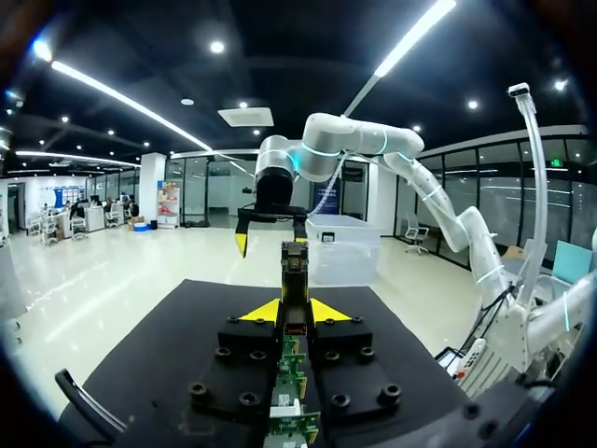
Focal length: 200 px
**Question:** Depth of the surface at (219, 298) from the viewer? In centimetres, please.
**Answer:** 54.5

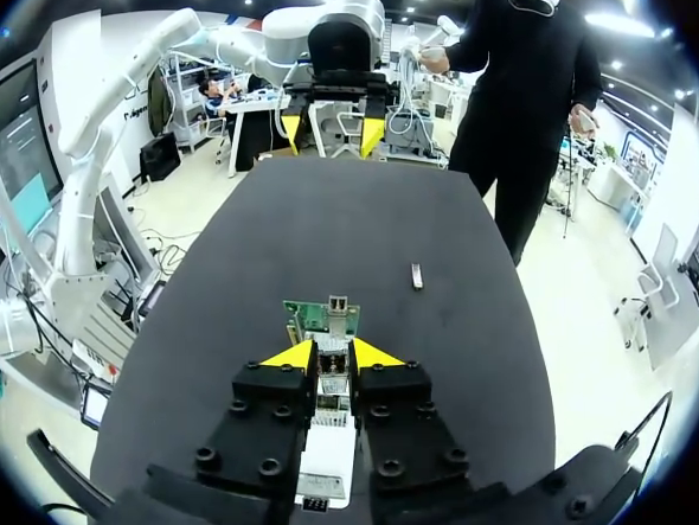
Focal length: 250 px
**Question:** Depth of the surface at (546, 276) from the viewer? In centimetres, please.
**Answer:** 144.0

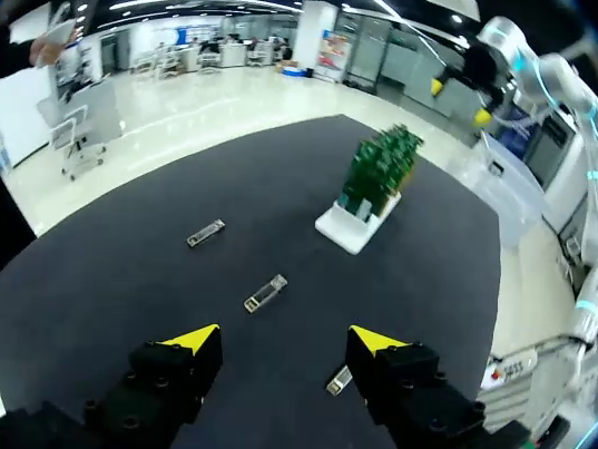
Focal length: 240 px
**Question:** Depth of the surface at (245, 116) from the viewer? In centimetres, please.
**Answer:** 271.7

